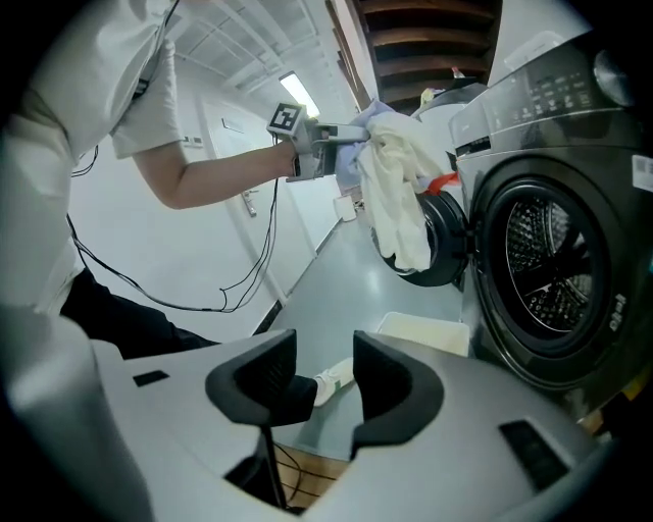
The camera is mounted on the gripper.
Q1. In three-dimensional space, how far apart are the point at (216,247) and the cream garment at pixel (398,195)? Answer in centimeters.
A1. 105.3 cm.

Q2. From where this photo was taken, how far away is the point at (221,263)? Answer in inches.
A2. 34.8 in.

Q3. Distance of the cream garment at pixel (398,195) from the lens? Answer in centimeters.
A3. 22.1 cm.

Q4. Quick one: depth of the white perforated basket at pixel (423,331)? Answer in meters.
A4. 0.589 m.

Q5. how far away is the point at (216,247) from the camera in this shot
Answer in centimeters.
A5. 86.9 cm.

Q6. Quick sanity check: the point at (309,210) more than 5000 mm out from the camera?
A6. No.

